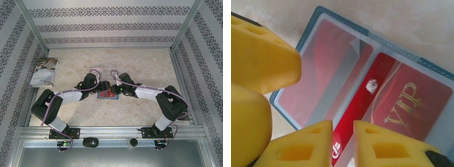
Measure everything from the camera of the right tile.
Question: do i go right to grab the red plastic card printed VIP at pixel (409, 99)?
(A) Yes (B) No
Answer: A

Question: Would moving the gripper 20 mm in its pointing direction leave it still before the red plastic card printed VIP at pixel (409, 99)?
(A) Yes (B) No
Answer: A

